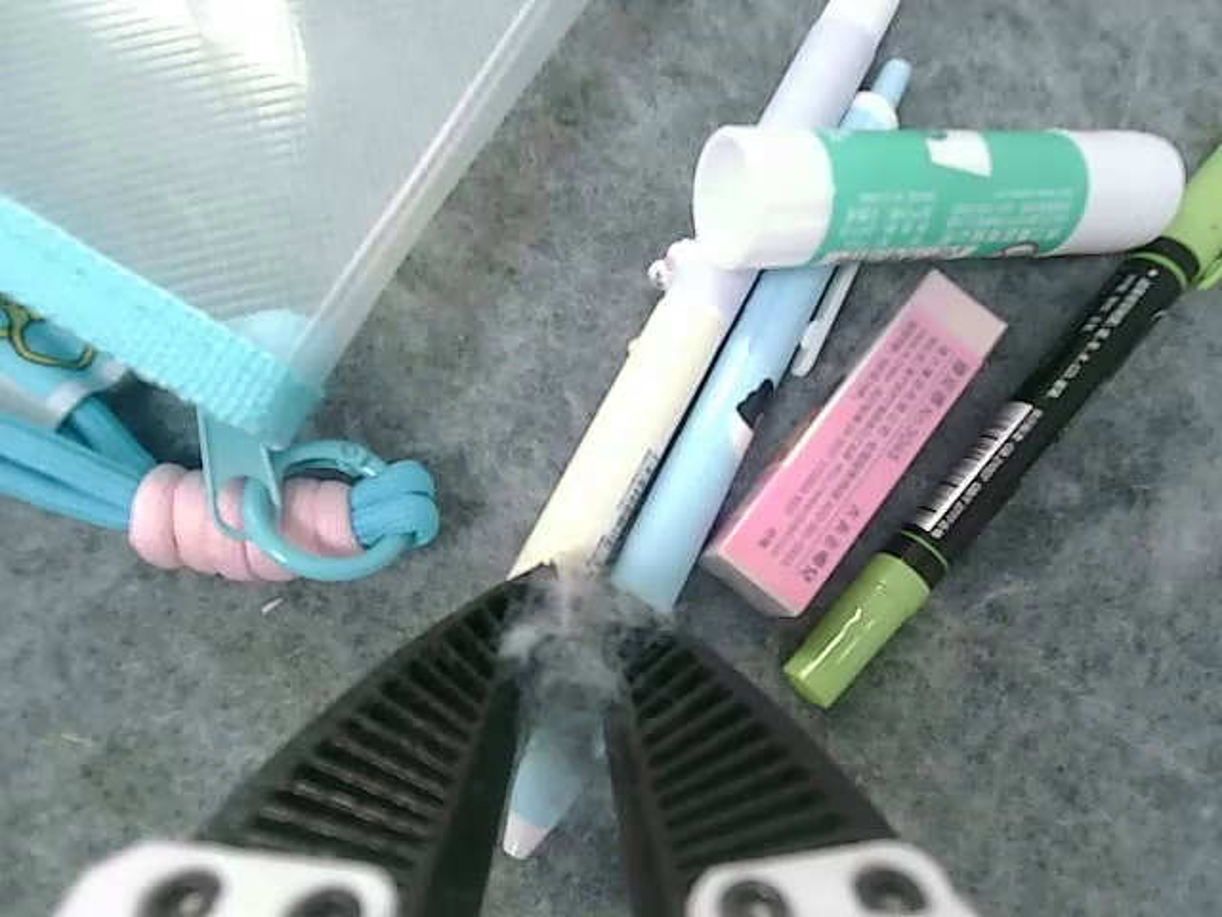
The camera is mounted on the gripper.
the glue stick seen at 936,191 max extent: 84 mm
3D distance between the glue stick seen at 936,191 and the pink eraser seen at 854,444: 39 mm
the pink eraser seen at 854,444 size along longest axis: 60 mm
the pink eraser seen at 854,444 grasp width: 16 mm
